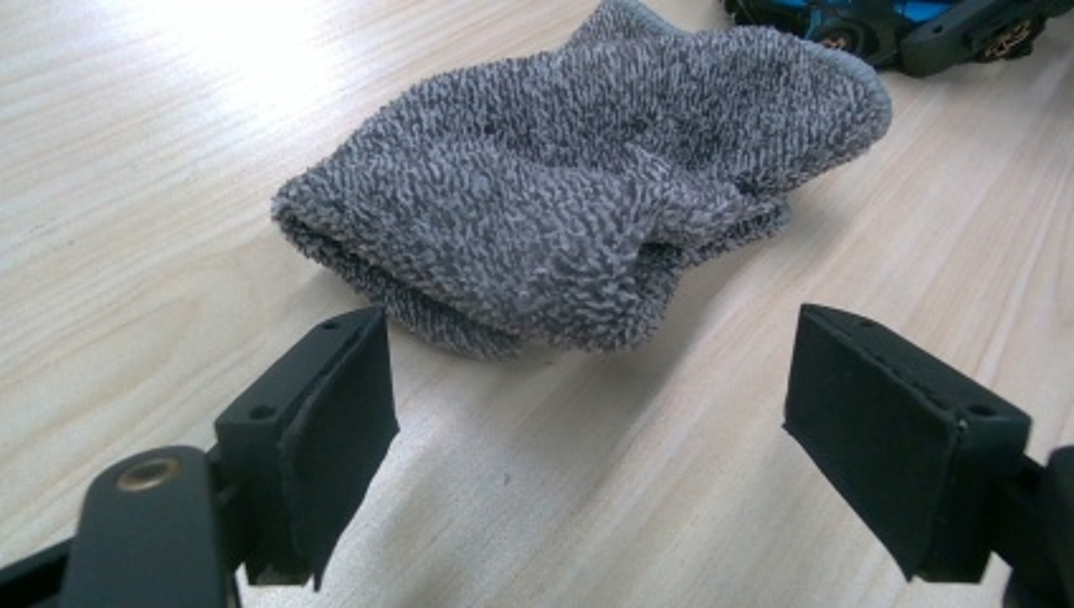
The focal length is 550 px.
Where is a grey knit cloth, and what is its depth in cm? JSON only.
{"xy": [568, 171], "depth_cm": 12.0}
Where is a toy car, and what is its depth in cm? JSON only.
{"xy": [918, 36], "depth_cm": 21.3}
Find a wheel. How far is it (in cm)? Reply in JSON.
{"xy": [1009, 44], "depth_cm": 23.2}
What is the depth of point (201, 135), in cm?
17.7
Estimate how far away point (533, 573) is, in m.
0.122
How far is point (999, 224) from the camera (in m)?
0.190
